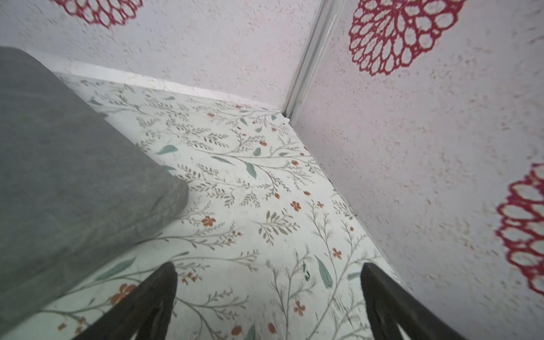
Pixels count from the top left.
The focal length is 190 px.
Query: Compute the distance along the gripper's forward axis from the finger tips to the fabric @ (87,196). Answer in m. A rough figure will do. Just the number.
Result: 0.07
Query: Please say if the fabric @ (87,196) is on the left or right of the tool.
Result: left
